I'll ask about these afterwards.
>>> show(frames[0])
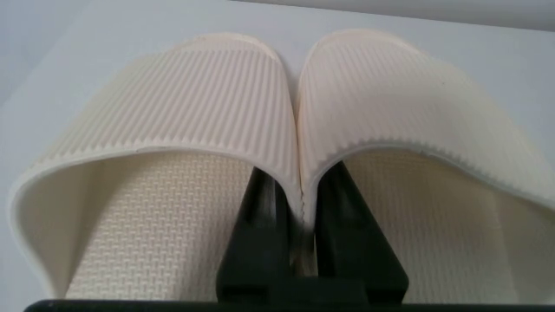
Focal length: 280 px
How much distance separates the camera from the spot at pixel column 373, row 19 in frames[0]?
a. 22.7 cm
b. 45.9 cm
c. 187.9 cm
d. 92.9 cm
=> a.
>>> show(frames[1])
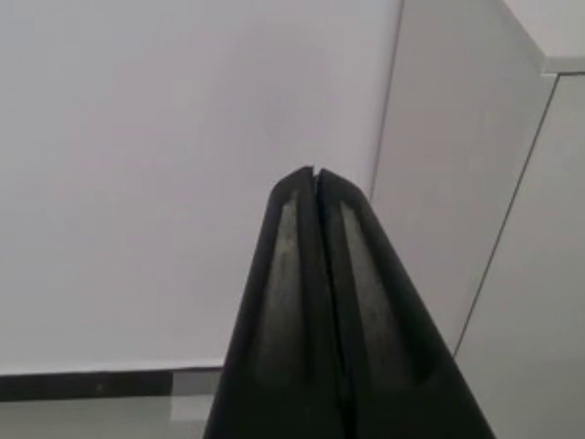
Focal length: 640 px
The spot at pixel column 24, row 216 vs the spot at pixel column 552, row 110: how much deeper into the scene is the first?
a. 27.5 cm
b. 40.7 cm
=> b.
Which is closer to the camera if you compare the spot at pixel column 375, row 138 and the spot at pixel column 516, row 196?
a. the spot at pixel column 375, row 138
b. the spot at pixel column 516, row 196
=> b.
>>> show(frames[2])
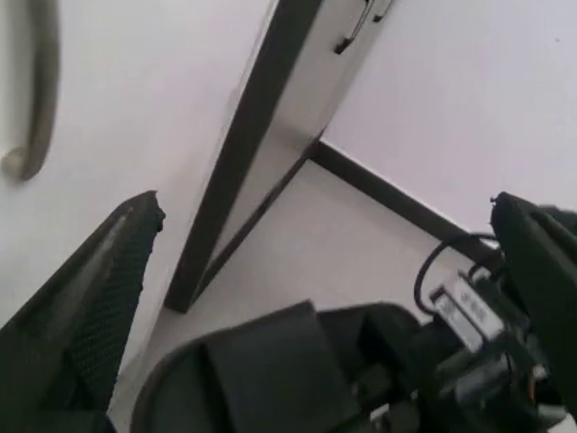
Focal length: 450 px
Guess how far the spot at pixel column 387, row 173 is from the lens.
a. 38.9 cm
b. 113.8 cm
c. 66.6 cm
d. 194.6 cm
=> b.
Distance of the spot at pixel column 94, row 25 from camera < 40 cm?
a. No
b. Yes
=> b.
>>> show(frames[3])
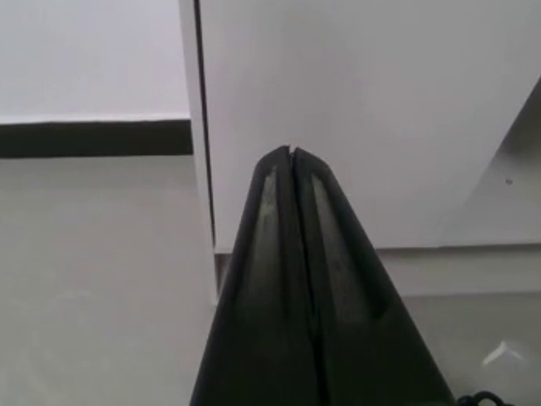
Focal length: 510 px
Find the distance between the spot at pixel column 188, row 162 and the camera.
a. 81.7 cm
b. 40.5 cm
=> a.
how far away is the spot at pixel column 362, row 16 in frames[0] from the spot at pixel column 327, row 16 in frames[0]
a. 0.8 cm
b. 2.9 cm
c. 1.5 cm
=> b.
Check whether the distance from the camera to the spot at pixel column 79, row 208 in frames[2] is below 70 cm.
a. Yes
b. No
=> a.
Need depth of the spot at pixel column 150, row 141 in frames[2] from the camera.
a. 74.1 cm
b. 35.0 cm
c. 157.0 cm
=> b.
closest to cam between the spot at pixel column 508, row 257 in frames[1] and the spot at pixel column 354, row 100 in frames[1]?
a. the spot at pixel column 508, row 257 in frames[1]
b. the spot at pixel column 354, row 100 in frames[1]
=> a.
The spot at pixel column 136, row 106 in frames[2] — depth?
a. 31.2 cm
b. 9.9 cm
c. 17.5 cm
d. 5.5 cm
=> a.
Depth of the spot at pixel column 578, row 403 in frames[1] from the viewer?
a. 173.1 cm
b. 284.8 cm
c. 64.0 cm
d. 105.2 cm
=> c.
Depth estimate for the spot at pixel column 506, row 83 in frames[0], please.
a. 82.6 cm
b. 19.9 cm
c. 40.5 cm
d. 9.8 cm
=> b.
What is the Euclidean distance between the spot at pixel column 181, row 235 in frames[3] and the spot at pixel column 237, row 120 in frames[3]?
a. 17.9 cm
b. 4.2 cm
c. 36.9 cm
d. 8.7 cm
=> c.
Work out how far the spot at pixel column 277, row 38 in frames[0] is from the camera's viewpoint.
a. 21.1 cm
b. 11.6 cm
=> a.
